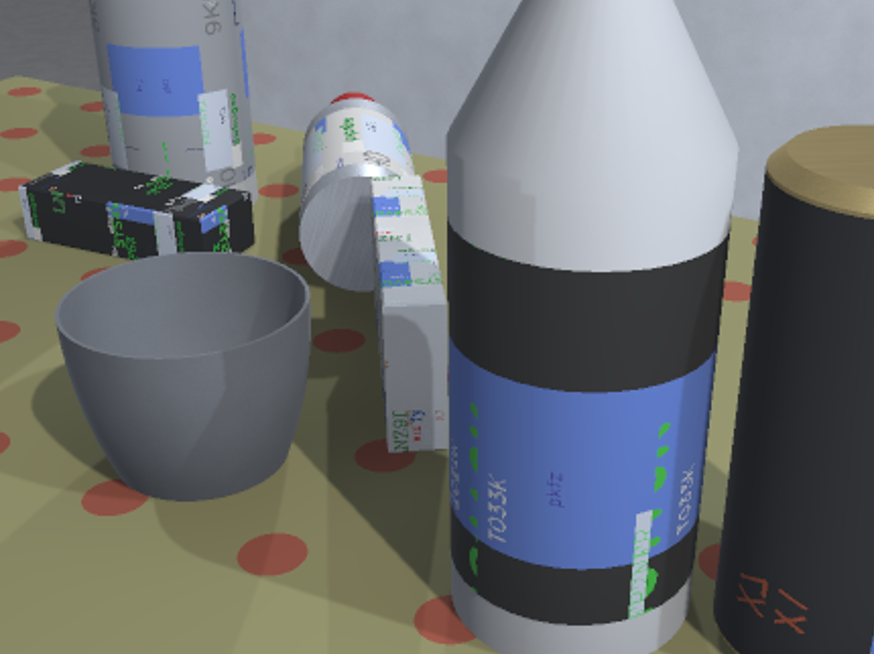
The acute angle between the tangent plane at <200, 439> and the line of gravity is 11°.
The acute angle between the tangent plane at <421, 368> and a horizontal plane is 90°.
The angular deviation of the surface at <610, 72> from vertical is 29°.
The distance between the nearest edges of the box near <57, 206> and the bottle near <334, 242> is 0.9in.
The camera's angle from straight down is 63°.
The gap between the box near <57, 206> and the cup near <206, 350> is 4.1in.
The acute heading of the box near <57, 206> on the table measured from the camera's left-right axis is 26°.
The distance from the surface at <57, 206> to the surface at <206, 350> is 6.5in.
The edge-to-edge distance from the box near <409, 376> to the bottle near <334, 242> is 0.4in.
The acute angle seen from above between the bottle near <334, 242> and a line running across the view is 85°.
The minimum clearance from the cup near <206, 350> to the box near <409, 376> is 0.9in.
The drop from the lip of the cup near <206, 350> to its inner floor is 2.0in.
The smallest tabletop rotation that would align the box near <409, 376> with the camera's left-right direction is 85°.
